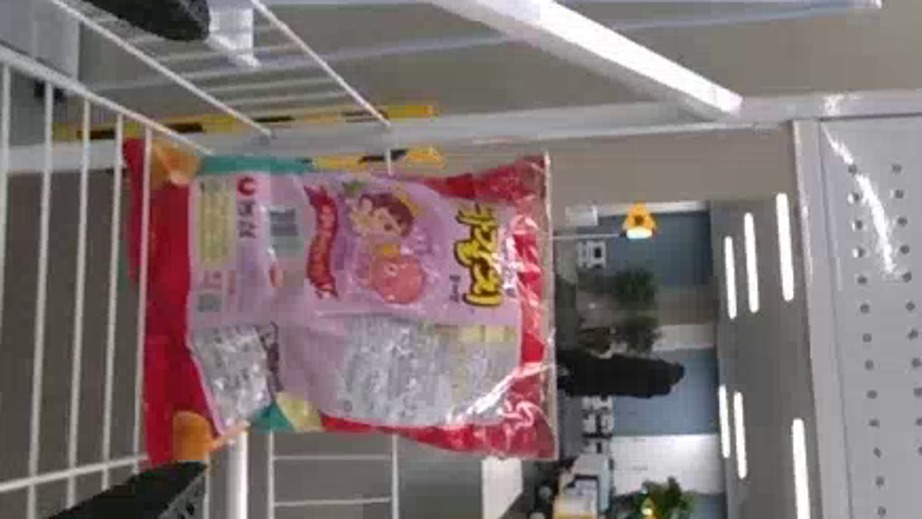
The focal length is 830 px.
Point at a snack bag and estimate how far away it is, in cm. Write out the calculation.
Pixel: (321, 300)
Endpoints: (146, 301), (549, 297)
Size in the image = sqrt((549 - 146)**2 + (301 - 297)**2) = 403 px
Physical size ~ 21.1 cm
Depth = focal length * physical size / size in the image = 830 * 21.1 / 403 = 43.5 cm
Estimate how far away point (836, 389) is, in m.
0.466
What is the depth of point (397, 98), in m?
1.605
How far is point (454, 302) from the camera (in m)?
0.438
